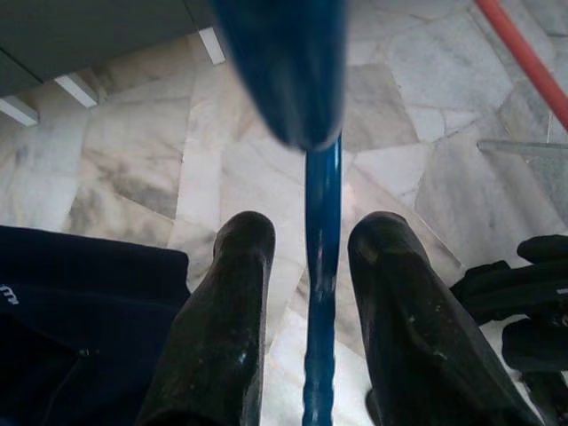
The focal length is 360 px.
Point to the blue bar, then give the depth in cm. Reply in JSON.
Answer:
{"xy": [323, 232], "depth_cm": 9.8}

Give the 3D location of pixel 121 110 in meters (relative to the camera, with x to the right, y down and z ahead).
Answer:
(-0.447, -0.270, 0.947)

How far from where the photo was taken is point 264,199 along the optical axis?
82.6 centimetres

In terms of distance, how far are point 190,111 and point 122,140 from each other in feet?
0.634

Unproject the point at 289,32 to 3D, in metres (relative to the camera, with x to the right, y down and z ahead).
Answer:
(0.000, -0.052, 0.103)

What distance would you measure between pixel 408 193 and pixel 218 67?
0.577m

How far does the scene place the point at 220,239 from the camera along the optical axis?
0.114 metres

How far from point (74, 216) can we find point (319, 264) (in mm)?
960

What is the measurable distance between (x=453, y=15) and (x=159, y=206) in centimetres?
85.9

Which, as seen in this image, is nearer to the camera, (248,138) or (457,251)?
(457,251)

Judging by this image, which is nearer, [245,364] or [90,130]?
[245,364]

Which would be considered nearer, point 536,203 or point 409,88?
point 536,203

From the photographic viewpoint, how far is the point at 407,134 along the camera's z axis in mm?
823

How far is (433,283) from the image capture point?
0.069 metres

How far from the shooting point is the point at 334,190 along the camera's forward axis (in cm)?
9.7

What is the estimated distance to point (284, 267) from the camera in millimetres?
776

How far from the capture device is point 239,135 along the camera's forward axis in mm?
878

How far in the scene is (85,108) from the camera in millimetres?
965
